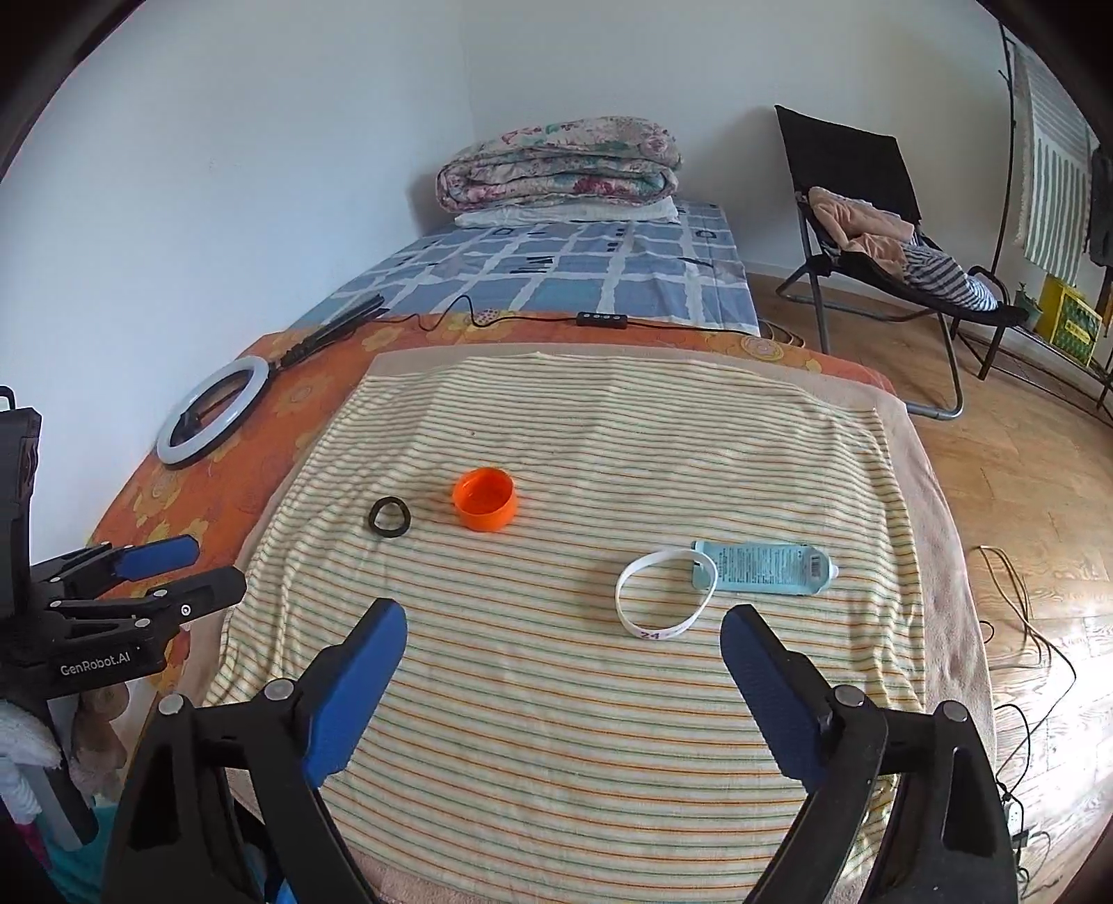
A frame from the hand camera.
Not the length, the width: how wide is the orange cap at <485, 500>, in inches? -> 1.9 in.
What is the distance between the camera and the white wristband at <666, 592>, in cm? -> 26.8 cm.
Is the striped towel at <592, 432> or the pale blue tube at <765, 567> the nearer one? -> The pale blue tube.
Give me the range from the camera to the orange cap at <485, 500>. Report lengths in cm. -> 32.2 cm.
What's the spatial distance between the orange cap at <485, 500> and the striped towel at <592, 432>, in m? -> 0.113 m.
